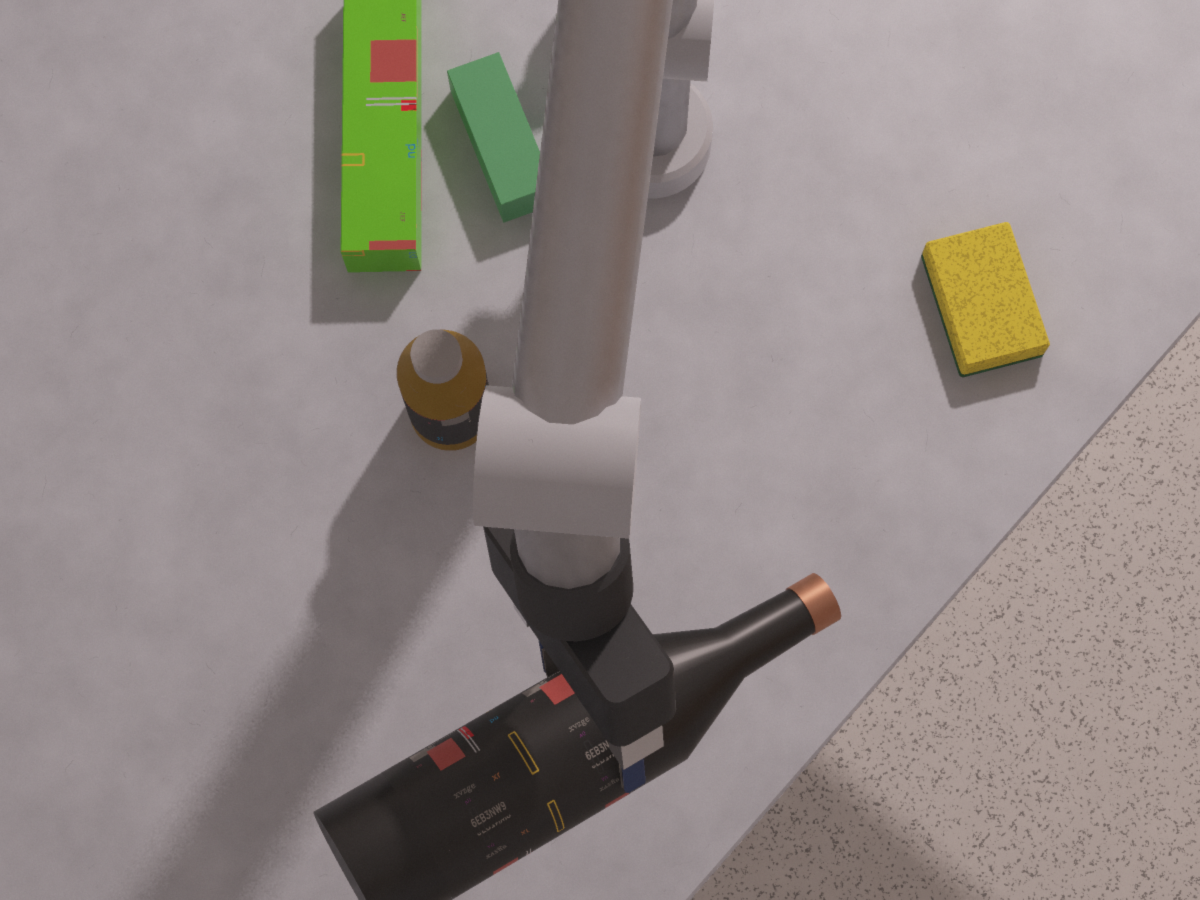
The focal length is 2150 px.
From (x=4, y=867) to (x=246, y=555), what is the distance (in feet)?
0.80

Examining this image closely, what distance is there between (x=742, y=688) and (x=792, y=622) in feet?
0.63

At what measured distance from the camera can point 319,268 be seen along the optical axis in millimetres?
1428

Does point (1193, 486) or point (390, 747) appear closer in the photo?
point (390, 747)

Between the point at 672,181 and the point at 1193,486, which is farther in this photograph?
the point at 1193,486

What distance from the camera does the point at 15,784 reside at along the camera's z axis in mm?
1341

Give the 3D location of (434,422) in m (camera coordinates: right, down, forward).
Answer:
(-0.102, -0.017, 1.331)

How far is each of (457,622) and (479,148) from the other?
312mm

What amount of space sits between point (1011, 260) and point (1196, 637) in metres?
0.83

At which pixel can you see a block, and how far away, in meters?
(497, 133), 1.416 meters

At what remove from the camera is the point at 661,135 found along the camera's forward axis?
1377 mm

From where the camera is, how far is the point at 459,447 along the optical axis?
1.39 m

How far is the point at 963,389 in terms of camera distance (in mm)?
1403

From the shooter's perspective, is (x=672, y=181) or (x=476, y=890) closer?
(x=476, y=890)

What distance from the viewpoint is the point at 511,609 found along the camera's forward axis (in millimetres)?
1368

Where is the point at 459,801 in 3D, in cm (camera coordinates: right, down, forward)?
(-7.2, 18.0, 110.0)

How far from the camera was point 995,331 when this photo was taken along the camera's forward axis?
54.62 inches

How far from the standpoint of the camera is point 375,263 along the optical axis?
1.41m
